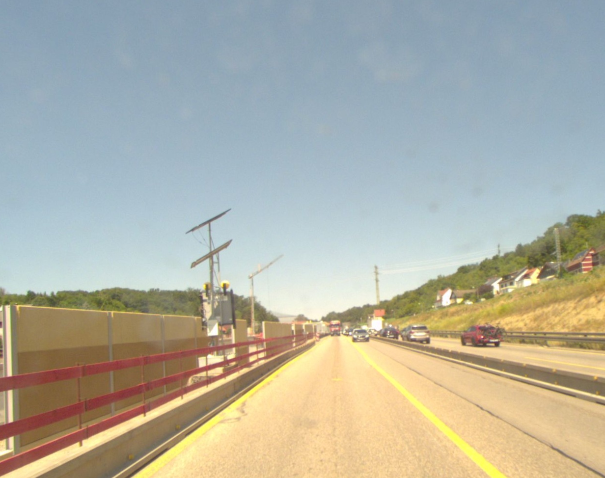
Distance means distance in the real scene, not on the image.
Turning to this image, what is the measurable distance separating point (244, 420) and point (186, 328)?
696 inches

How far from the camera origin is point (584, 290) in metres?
36.9

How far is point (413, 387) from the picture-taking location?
10812 mm

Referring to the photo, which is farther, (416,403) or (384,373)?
(384,373)

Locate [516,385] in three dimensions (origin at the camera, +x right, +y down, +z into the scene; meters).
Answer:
(5.59, 3.72, 10.75)

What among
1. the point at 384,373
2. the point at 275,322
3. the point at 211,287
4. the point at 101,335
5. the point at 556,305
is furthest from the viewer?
the point at 275,322

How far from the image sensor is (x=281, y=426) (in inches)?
288

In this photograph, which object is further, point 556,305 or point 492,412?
point 556,305

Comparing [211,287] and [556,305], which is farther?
[556,305]

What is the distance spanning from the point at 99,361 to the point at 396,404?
11.6 meters

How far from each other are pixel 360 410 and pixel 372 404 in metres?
0.71

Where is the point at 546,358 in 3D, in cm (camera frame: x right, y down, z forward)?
(1049, 502, 1783)

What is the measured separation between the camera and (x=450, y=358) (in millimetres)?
17101

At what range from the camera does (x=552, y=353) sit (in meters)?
20.9

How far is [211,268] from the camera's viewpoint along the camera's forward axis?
17.4 m

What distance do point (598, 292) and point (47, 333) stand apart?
3753 centimetres

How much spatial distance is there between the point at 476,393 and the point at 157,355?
15.6 metres

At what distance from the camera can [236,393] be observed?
1012cm

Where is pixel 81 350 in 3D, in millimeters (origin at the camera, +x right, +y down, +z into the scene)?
(-7257, 3716, 14913)

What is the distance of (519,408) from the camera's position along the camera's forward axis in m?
7.73

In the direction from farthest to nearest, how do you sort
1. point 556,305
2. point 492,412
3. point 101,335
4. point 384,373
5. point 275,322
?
point 275,322
point 556,305
point 101,335
point 384,373
point 492,412

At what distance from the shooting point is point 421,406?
8.48 m

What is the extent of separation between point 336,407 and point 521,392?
444 centimetres
